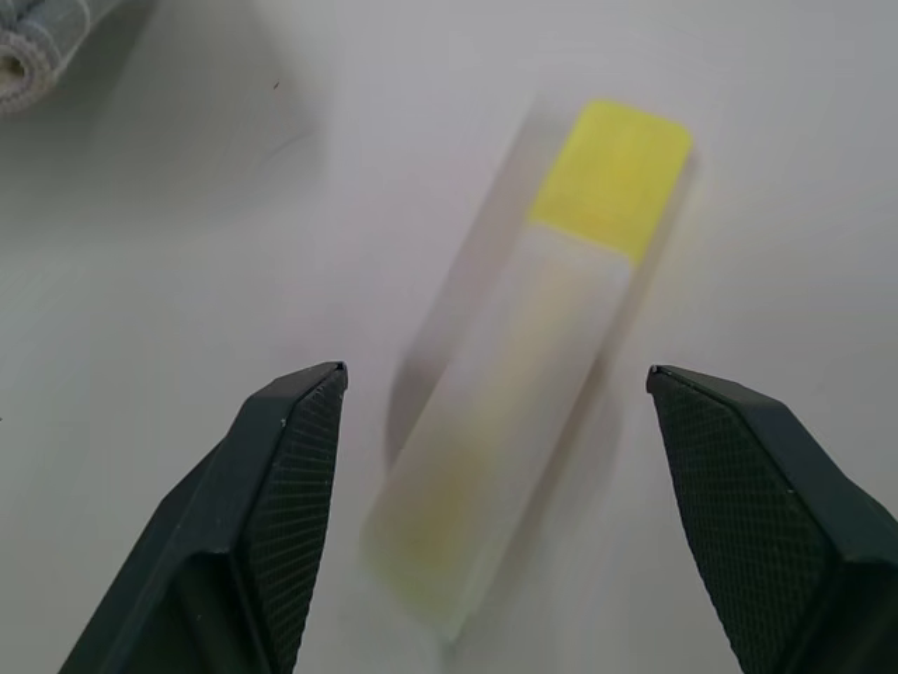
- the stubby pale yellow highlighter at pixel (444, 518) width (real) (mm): 24
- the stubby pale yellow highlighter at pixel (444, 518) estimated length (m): 0.111
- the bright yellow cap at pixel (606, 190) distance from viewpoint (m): 0.115
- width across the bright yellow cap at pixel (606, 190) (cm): 2.4
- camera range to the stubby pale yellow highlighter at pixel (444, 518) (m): 0.098
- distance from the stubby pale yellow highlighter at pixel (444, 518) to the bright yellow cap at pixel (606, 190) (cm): 7.3
